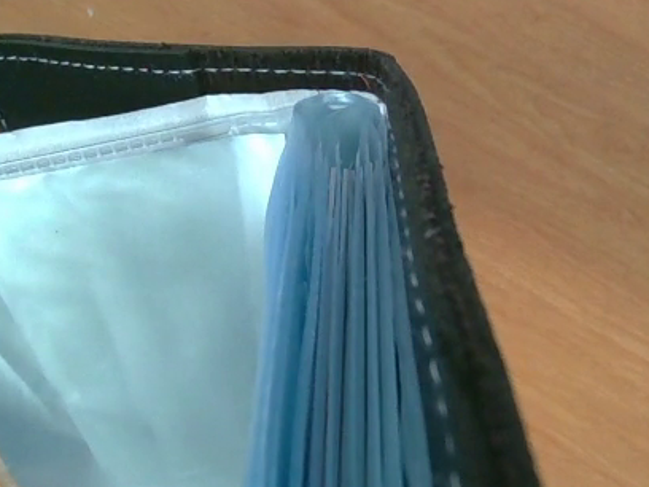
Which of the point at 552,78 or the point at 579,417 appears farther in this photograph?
the point at 552,78

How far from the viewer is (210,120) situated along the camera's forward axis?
0.112 meters

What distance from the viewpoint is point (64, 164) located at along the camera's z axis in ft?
0.389

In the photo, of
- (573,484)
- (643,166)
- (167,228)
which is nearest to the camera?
(167,228)

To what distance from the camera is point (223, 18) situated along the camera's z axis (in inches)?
19.11

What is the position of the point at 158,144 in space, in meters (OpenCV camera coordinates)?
(-0.031, -0.018, 0.117)

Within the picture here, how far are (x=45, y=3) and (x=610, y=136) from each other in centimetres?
44.2

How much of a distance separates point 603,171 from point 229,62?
0.407 m

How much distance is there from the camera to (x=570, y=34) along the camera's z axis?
48.3 cm

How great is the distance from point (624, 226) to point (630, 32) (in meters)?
0.168

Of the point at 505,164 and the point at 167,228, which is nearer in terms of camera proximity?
the point at 167,228

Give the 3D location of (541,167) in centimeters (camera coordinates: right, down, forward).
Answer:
(15.9, -5.5, 44.9)

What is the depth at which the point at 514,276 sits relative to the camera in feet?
1.391

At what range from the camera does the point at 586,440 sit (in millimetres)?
391

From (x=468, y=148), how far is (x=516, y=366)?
6.26 inches

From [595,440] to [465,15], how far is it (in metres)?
0.328

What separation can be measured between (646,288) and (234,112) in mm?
396

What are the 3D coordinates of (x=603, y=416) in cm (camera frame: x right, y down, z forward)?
(18.1, 11.2, 39.6)

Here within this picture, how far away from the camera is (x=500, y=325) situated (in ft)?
1.358

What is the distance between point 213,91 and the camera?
4.37 inches

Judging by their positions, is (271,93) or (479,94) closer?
(271,93)

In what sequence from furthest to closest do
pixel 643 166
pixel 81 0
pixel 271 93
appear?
pixel 81 0, pixel 643 166, pixel 271 93

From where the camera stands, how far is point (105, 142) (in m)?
0.118
